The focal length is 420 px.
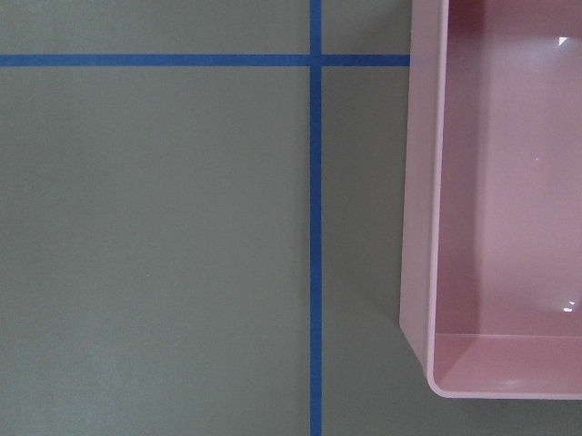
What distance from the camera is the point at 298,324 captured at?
1.216 feet

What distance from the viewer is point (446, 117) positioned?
36.1cm

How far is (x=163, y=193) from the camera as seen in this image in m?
0.364

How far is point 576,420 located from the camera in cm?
37.6

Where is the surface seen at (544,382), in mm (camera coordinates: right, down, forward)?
(172, 111, 286)

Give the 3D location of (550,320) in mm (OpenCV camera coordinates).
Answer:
(227, 88, 370)

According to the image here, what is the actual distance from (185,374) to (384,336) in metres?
0.177

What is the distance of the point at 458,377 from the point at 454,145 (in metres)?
0.188

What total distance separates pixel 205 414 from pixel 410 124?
0.306 m

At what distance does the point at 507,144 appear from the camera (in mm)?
362

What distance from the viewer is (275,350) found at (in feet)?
1.219

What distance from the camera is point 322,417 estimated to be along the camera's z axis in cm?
37.5

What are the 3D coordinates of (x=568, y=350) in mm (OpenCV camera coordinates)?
(228, 107, 347)

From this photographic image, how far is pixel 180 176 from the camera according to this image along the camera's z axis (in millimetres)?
364

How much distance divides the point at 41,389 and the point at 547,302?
0.451 meters

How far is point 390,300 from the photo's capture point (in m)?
0.370

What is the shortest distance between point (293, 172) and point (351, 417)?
0.731 feet

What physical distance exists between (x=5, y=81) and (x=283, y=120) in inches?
9.40
